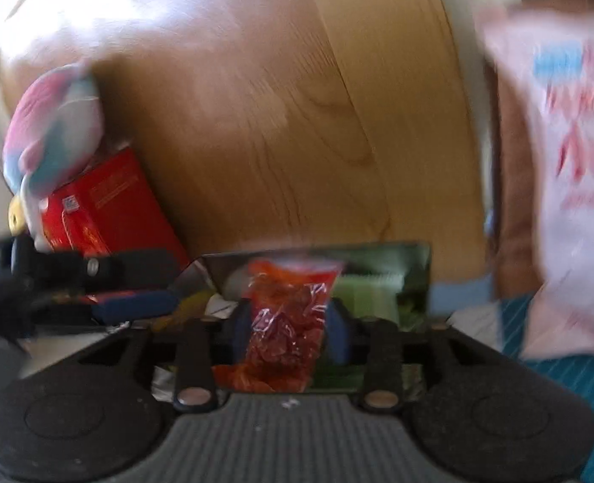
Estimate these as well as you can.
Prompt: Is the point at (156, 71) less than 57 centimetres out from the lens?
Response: Yes.

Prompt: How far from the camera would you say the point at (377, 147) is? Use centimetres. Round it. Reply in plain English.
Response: The distance between the lens and the point at (377, 147) is 25 centimetres.

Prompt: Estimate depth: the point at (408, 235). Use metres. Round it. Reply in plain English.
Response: The estimated depth of the point at (408, 235) from the camera is 0.30 metres.

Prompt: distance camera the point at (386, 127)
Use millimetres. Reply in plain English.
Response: The distance from the camera to the point at (386, 127) is 231 millimetres.

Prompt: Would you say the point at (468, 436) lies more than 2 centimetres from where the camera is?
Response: Yes.

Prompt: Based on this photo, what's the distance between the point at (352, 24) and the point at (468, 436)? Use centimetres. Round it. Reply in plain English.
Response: distance from the point at (352, 24) to the point at (468, 436) is roughly 23 centimetres

